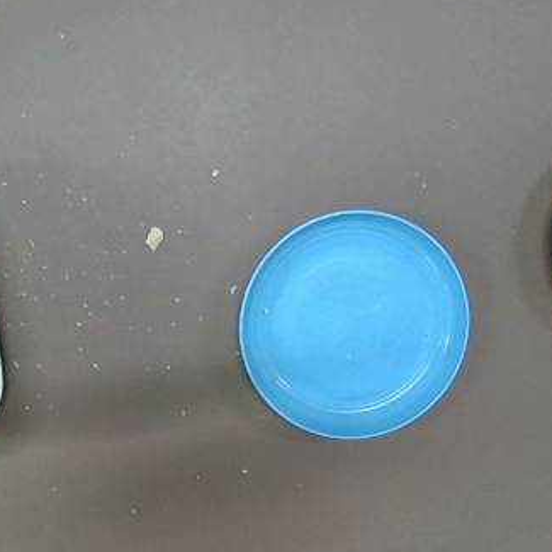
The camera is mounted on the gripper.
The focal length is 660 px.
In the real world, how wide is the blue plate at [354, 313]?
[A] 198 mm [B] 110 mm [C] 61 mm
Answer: [A]
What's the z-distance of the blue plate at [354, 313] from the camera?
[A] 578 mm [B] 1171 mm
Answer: [A]
